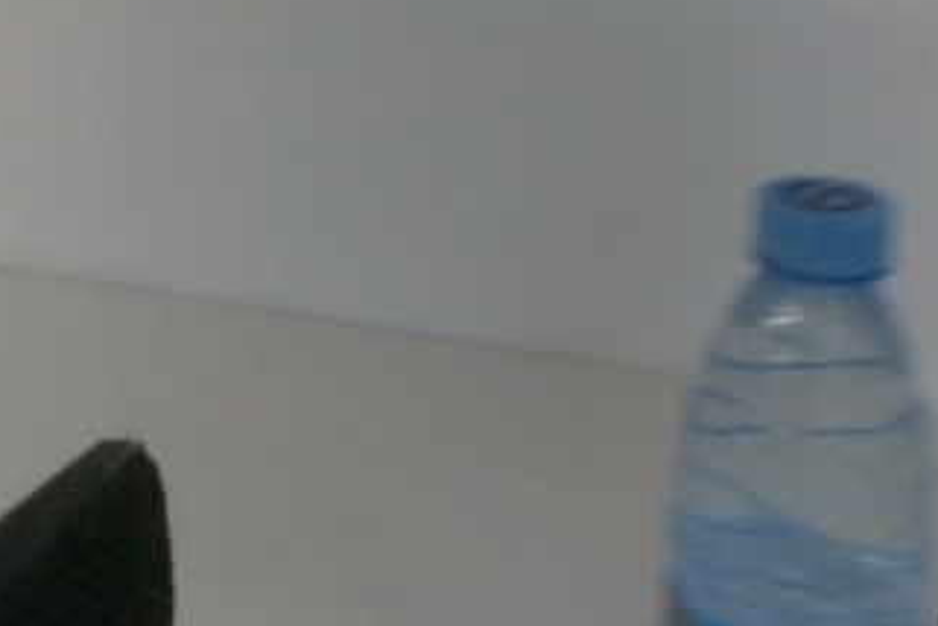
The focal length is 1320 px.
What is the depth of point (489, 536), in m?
0.47
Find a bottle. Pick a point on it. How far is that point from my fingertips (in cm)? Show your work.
Where the fingertips would meet: pixel (562, 539), depth ≈ 11.9 cm
Bottle: pixel (802, 513), depth ≈ 32.0 cm
Forward = object depth - fingertip depth = 32.0 - 11.9 = 20.1 cm
Right of the fingertips ≈ 7.0 cm
Down from the fingertips ≈ 4.8 cm
Total distance = √(forward² + right² + down²) = √(20.1² + 7.0² + 4.8²) = 21.8 cm
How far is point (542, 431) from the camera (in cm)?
54.0
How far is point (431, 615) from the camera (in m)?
0.43
